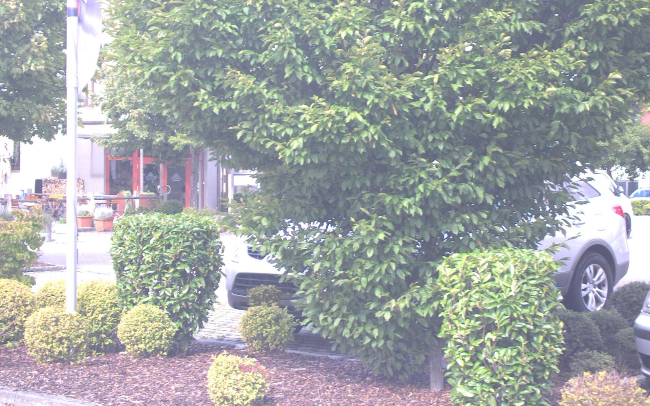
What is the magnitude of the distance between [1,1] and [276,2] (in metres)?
12.0

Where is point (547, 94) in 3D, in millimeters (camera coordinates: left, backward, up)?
(-1172, -6050, 541)

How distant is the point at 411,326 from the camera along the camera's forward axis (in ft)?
22.1

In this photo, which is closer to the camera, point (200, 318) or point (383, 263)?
point (383, 263)

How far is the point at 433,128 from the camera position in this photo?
21.3 ft

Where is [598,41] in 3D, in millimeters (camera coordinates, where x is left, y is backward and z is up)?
(-1514, -6370, 858)

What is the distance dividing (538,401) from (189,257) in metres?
3.95

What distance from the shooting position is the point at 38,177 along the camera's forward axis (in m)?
43.7

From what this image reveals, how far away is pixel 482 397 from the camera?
6.17 m

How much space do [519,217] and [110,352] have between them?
469 cm

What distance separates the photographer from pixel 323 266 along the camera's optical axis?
6.79 m

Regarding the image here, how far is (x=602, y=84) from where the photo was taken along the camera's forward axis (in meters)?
6.48

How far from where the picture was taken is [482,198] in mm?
6520

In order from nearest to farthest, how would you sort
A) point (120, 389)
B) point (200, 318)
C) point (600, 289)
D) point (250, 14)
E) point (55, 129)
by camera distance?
point (250, 14), point (120, 389), point (200, 318), point (600, 289), point (55, 129)

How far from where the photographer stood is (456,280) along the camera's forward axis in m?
6.30

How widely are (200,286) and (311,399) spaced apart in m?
2.38

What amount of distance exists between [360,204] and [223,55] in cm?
118

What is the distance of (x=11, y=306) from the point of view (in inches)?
405

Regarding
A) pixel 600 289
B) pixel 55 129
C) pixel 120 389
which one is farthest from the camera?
pixel 55 129

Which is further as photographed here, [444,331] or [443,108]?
[444,331]

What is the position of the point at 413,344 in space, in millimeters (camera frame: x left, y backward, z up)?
(-536, -6855, -857)

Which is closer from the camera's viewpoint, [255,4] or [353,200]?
[255,4]

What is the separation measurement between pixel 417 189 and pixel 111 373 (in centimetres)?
353
